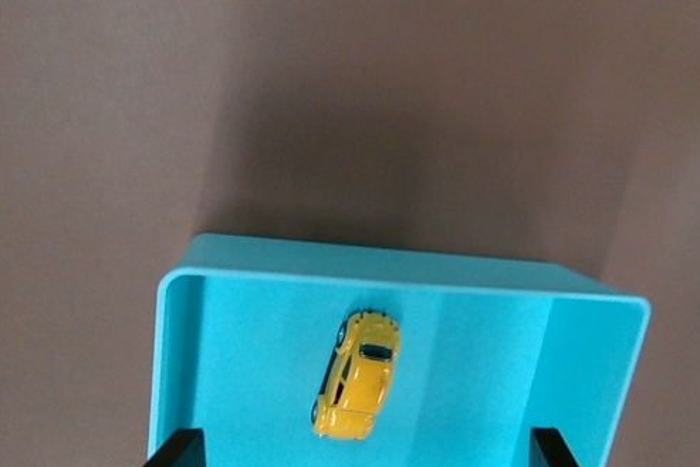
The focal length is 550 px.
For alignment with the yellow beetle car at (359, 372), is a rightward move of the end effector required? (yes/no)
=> no
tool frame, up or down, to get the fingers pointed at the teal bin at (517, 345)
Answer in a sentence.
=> Move the gripper down.
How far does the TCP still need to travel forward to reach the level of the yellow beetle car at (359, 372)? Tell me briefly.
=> 0.233 m from the fingertips.
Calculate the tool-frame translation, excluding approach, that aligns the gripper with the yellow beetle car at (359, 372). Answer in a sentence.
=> Shift 0.022 m left and 0.062 m down.
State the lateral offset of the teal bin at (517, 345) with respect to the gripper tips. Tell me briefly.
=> Best guess: 0.110 m right.
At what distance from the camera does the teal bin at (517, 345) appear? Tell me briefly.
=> About 0.485 m.
